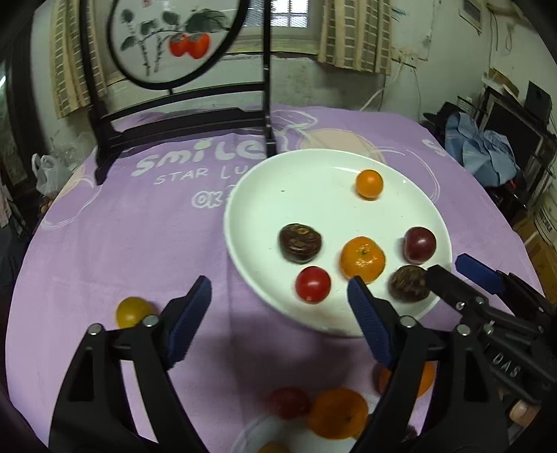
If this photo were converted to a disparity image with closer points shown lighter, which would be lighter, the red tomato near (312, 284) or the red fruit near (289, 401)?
the red fruit

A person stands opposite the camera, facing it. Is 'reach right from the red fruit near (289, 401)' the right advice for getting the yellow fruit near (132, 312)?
yes

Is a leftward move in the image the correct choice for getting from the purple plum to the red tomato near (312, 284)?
yes

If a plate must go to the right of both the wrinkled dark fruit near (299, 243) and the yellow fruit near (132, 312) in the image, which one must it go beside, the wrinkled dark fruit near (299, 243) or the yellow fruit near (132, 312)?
the wrinkled dark fruit

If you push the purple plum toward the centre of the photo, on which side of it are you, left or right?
right

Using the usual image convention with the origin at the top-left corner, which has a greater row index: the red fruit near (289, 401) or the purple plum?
the red fruit

